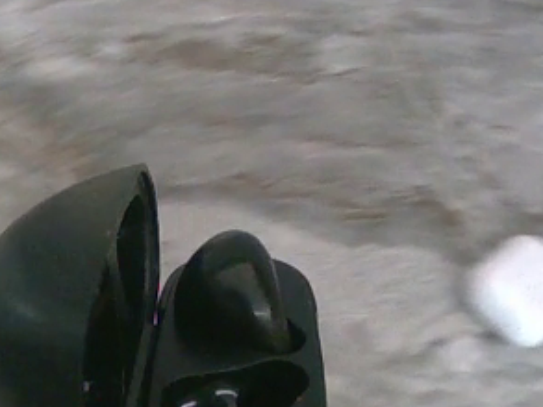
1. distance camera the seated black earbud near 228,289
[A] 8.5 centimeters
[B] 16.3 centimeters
[A] 8.5 centimeters
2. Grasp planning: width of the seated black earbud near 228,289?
1.3 centimeters.
